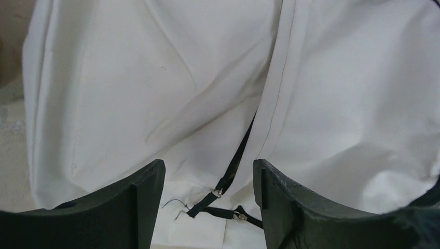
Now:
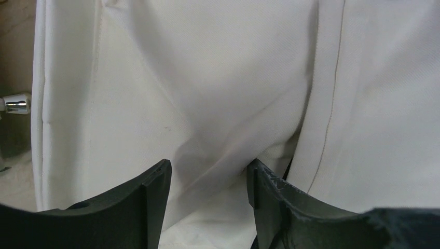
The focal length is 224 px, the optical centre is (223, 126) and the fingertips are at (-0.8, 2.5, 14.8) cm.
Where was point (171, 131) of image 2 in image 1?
[167, 71]
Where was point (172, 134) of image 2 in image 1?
[167, 74]
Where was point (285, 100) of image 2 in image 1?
[257, 49]
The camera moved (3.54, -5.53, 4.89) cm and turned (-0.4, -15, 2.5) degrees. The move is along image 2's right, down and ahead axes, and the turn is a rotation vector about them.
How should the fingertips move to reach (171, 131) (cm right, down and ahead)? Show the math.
Match in image 1: (167, 71)
Lens distortion: small
Corrected for the turn = (167, 71) rotated by (0.4, 15, -2.5) degrees = (224, 72)
Disparity in y = 72 - 131 = -59 px
Pixels from centre = 72 - 126 = -54 px
Depth = (focal length * move down - pixels from centre * move ahead) / disparity = (224 * (-5.53) - (-54) * 4.89) / (-59) = (-1238.72 - (-264.06)) / (-59) = -974.66 / (-59) = 16.5 cm
Right of the camera = (x - centre x) * depth / focal length = (171 - 223) * 16.5 / 224 = -3.8 cm
Down from the camera = (y - centre y) * depth / focal length = (131 - 126) * 16.5 / 224 = 0.4 cm
From the fingertips = (right, down, depth) - fingertips = (-3.8, 0.4, 16.5) - (-0.8, 2.5, 14.8) = (-3.0, -2.1, 1.7) cm
Is that point where the fingertips would close? no
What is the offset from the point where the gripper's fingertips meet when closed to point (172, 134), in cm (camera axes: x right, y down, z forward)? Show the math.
Match in image 1: (167, 74)
Lens distortion: small
Corrected for the turn = (167, 74) rotated by (0.4, 15, -2.5) degrees = (225, 75)
Disparity in y = 75 - 134 = -59 px
Pixels from centre = 75 - 126 = -51 px
Depth = (focal length * move down - pixels from centre * move ahead) / disparity = (224 * (-5.53) - (-51) * 4.89) / (-59) = (-1238.72 - (-249.39)) / (-59) = -989.33 / (-59) = 16.8 cm
Right of the camera = (x - centre x) * depth / focal length = (172 - 223) * 16.8 / 224 = -3.8 cm
Down from the camera = (y - centre y) * depth / focal length = (134 - 126) * 16.8 / 224 = 0.6 cm
From the fingertips = (right, down, depth) - fingertips = (-3.8, 0.6, 16.8) - (-0.8, 2.5, 14.8) = (-3.0, -1.9, 2.0) cm
Is that point where the fingertips would close? no
